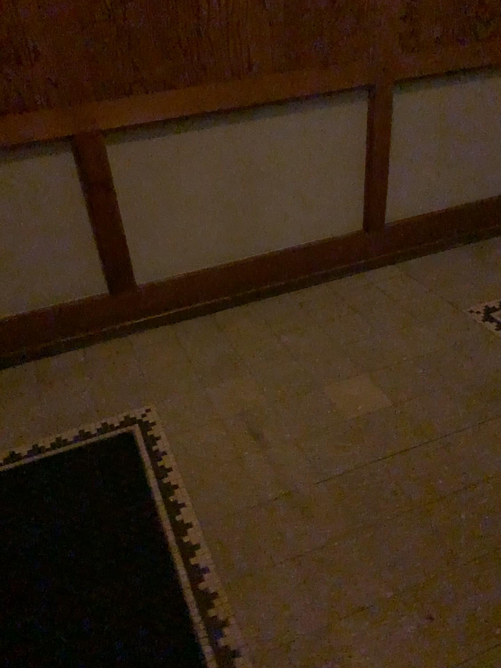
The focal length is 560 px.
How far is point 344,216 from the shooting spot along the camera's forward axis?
2.69 meters

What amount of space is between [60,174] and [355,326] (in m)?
1.35

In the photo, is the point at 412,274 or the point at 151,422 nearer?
the point at 151,422

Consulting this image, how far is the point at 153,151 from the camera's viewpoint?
2.20 meters

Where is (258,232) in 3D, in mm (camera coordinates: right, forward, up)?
(42, 2562, 436)

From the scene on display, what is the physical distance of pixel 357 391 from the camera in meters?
2.07

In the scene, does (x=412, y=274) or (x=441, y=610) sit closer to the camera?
(x=441, y=610)

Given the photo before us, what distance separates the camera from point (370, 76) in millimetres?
2348

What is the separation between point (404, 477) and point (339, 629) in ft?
1.71

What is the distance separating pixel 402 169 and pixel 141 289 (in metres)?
1.37

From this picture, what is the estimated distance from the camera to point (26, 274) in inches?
88.7

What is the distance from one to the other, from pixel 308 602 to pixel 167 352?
123 centimetres

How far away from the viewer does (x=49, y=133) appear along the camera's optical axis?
202 centimetres

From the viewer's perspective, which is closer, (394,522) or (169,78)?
(394,522)

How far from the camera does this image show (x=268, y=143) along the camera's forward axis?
2.36 m

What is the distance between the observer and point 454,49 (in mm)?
2432

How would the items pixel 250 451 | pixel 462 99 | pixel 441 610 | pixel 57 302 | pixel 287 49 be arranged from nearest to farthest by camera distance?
1. pixel 441 610
2. pixel 250 451
3. pixel 287 49
4. pixel 57 302
5. pixel 462 99

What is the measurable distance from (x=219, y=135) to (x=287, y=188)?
1.33ft

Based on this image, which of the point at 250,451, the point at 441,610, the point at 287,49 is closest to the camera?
the point at 441,610

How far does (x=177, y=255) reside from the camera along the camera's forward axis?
2.47 meters

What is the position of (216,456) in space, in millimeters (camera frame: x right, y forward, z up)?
(-109, 1850, -433)

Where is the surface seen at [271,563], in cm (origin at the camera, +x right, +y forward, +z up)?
(6, 151, -64)

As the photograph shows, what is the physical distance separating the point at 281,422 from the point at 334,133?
1310 mm
